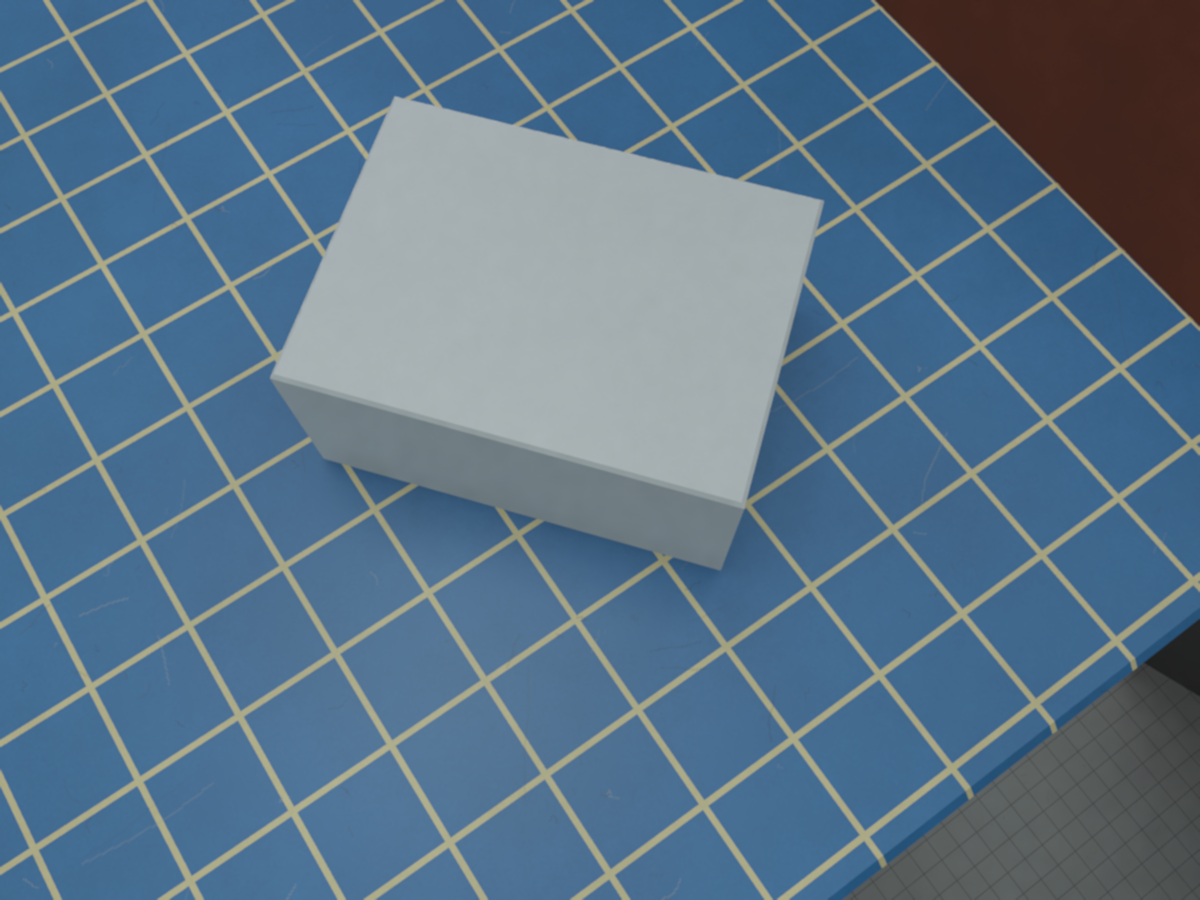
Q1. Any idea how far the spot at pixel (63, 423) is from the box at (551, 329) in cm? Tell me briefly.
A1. Around 12.5 centimeters.

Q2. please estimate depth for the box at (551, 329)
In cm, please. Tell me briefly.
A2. I'd say 21.4 centimeters.

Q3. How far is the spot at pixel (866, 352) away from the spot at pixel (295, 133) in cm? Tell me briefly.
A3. 15.6 centimeters

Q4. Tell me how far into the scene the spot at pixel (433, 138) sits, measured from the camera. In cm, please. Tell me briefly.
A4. Looks like 23.0 centimeters.

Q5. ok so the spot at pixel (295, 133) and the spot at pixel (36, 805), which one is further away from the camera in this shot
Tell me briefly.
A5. The spot at pixel (295, 133), I'd say.

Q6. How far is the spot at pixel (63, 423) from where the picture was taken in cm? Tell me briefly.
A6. Maybe 25.6 centimeters.

